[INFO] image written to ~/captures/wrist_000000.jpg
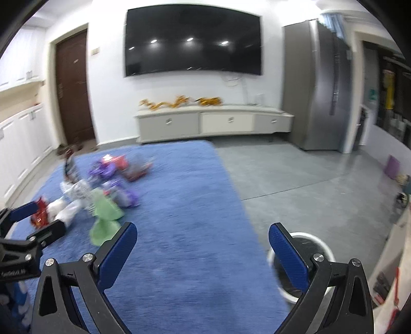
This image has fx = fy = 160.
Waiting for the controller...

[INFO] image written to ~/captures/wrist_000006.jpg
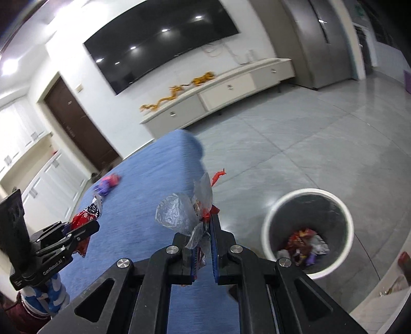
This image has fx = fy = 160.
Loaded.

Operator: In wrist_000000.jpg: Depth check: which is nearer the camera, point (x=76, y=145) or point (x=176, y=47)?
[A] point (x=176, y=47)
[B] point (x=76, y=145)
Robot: A
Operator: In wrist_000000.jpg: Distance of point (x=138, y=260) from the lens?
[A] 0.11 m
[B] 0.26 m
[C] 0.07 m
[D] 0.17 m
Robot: D
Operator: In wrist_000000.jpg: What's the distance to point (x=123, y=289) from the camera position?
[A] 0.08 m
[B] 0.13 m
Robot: B
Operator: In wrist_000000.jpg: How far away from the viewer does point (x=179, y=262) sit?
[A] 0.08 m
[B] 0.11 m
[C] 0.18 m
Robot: C
